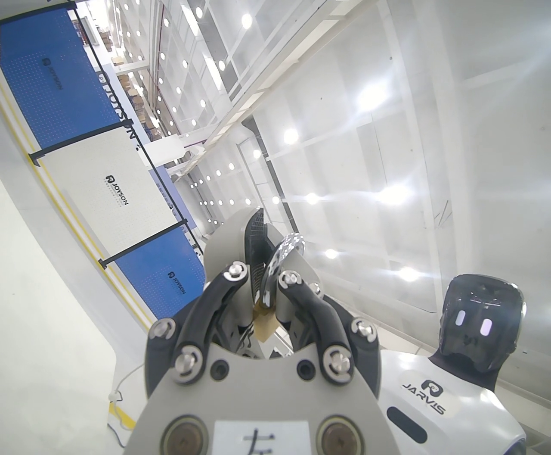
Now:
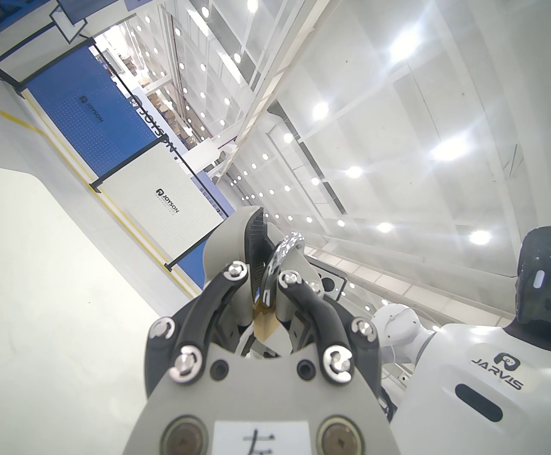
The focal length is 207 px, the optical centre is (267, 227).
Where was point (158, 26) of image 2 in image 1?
[147, 11]
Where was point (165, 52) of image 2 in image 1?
[148, 38]
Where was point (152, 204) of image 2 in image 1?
[97, 191]
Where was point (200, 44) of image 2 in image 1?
[187, 41]
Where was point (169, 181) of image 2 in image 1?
[124, 169]
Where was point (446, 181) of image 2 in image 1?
[387, 221]
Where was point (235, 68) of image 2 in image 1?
[217, 74]
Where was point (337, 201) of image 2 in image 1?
[292, 222]
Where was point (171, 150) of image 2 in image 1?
[132, 137]
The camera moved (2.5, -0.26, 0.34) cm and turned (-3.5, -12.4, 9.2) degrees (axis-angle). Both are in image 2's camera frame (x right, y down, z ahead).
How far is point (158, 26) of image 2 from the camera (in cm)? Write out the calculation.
Match in image 1: (147, 11)
Lens distortion: too large to triangulate
Estimated depth ≈ 577.3 cm
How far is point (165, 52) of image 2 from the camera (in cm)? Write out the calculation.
Match in image 1: (148, 38)
Lens distortion: too large to triangulate
Estimated depth ≈ 648.7 cm
